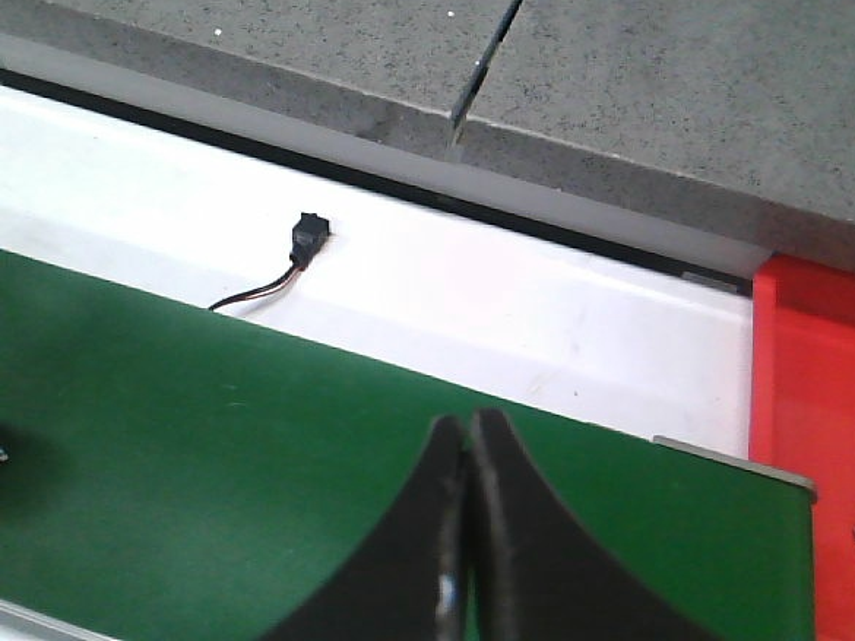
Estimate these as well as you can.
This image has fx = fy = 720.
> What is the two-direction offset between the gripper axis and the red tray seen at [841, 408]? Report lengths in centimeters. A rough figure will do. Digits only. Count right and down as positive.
(+23, +17)
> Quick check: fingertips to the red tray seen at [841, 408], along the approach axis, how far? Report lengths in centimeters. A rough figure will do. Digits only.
30
